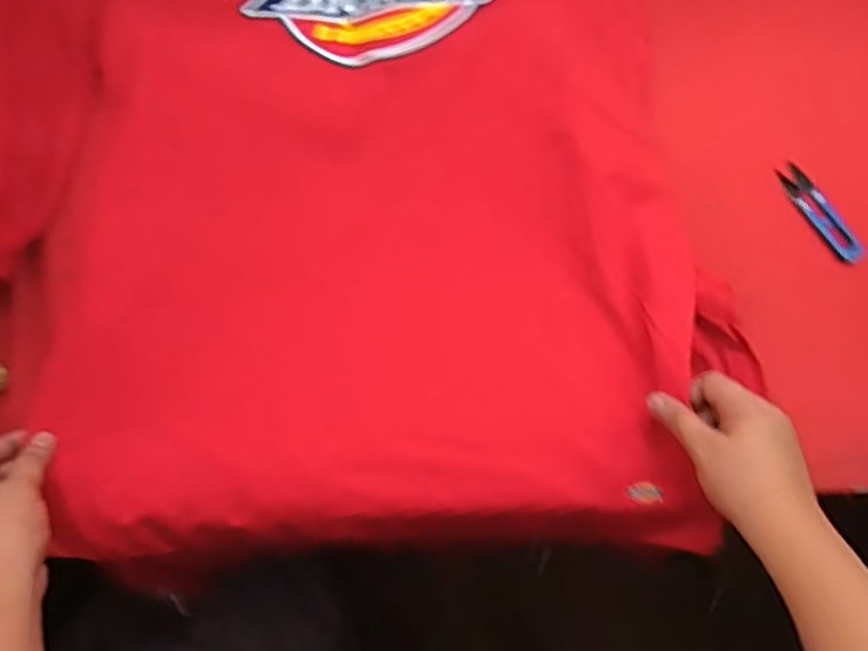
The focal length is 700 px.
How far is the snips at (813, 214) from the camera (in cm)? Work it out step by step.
Edges: (782, 167), (858, 263)
Real size ≈ 10.8 cm
Size in the image = √((858 − 782)² + (263 − 167)²) = 122 px
Distance from the camera = focal length × real size ÷ size in the image = 700 × 10.8 ÷ 122 = 62.0 cm
